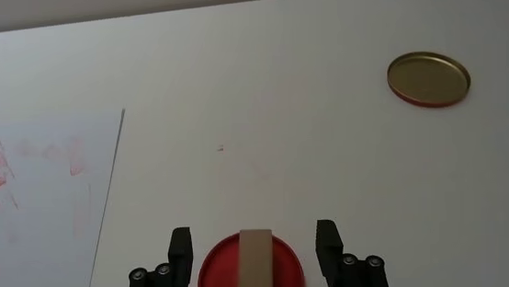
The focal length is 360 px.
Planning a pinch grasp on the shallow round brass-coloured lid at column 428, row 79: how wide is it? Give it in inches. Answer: 2.6 inches wide.
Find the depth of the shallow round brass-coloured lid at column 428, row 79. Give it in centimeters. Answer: It's 30.3 centimeters away.
